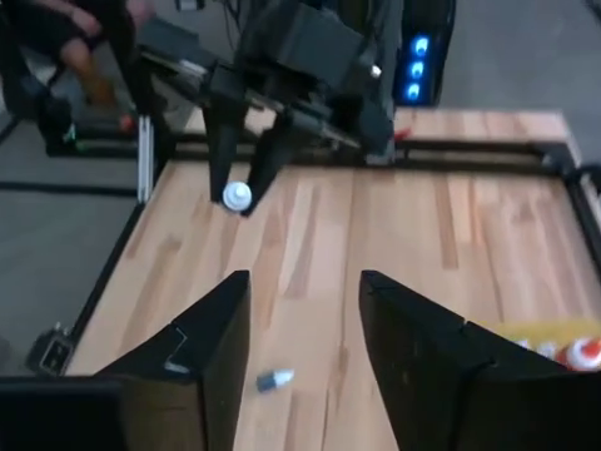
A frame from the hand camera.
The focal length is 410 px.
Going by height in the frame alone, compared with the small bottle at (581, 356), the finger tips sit higher.
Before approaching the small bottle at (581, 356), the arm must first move 12.1 in to the right and 8.6 in down.
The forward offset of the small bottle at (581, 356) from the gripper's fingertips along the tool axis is 9.7 in.
